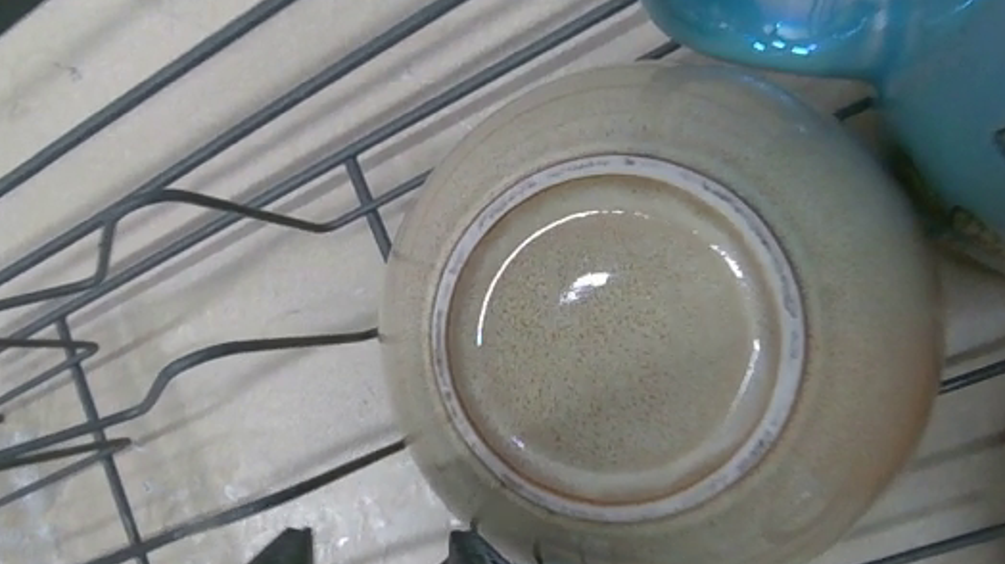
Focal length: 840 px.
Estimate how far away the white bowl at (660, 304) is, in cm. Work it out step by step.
Actual span ≈ 9.2 cm
Edges: (425, 190), (897, 470)
Span in pixels = √((897 - 425)² + (470 - 190)²) = 549 px
Distance from the camera = focal length × actual span / span in pixels = 840 × 9.2 / 549 = 14.1 cm
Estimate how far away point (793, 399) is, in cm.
12.3
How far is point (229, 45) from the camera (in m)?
0.254
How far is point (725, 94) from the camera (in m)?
0.136
